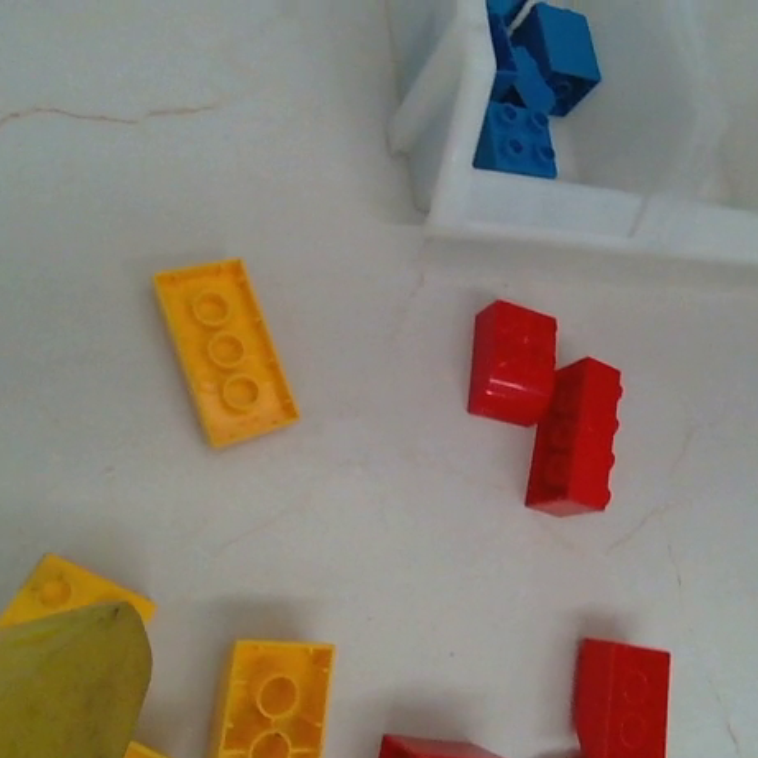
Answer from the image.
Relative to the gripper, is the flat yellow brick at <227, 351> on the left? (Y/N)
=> Y
